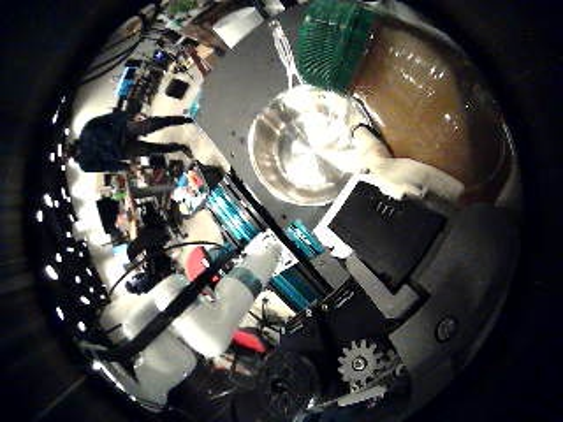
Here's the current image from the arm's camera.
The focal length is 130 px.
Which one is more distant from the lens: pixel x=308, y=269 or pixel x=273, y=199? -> Pixel x=308, y=269, it's more distant.
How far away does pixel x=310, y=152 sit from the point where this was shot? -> It's 24.3 centimetres away.
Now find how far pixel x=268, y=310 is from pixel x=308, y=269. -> Straight line: 178.4 centimetres.
